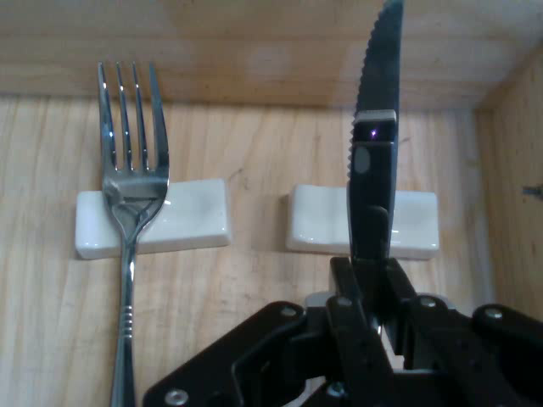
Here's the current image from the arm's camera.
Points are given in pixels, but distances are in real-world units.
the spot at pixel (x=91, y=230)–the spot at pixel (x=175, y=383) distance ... 6 in.
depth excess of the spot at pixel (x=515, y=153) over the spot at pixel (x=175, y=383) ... 6 in.
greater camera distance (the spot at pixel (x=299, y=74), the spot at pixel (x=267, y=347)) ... The spot at pixel (x=299, y=74).
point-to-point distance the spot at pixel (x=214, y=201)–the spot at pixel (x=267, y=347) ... 6 in.
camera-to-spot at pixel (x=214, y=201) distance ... 10 in.
